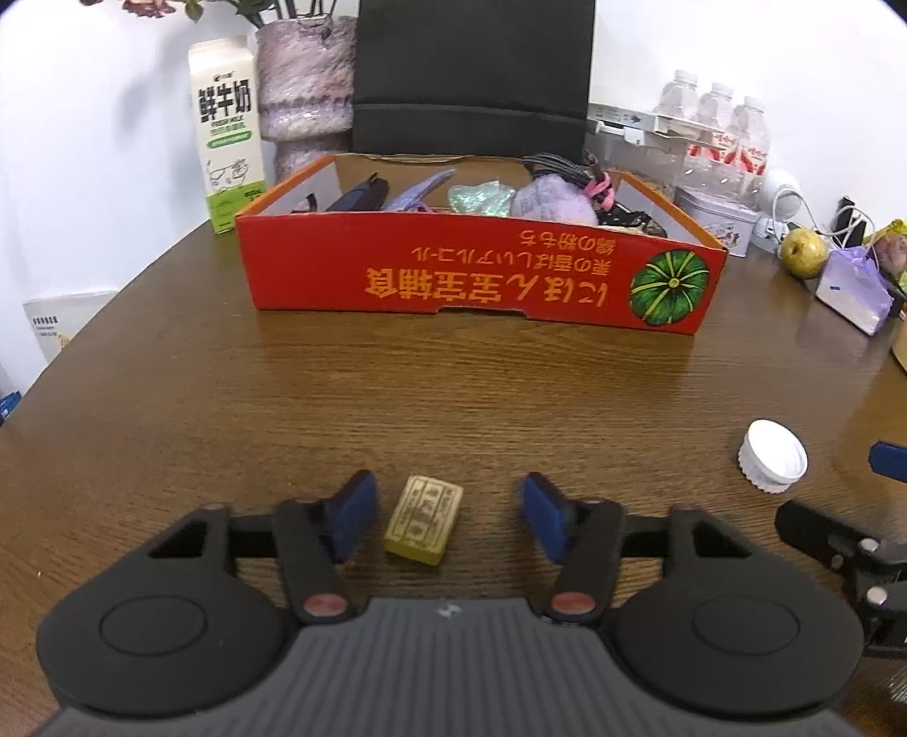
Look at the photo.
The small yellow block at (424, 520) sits 15 centimetres from the camera.
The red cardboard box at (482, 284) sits 26 centimetres from the camera.
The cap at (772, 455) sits 17 centimetres from the camera.
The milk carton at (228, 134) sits 36 centimetres from the camera.
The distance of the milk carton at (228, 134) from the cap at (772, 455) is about 54 centimetres.
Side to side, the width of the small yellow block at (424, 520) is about 2 centimetres.
